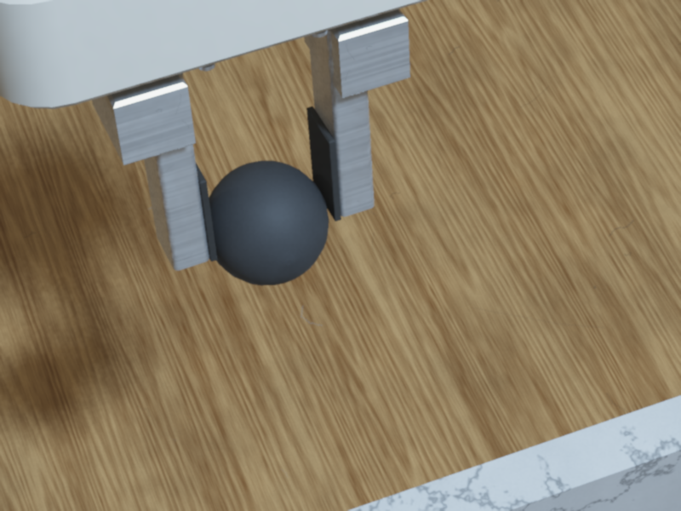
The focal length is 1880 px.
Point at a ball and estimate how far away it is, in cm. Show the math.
Location: (268, 222)
Edges: (263, 160), (278, 283)
Size in pixels = sqrt((278 - 263)^2 + (283 - 160)^2) = 124 px
Actual size: about 3.9 cm
Distance from the camera = focal length * actual size / size in pixels = 1880 * 3.9 / 124 = 59.1 cm
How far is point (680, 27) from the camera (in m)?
1.03
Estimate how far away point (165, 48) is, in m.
0.51
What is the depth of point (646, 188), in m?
0.96
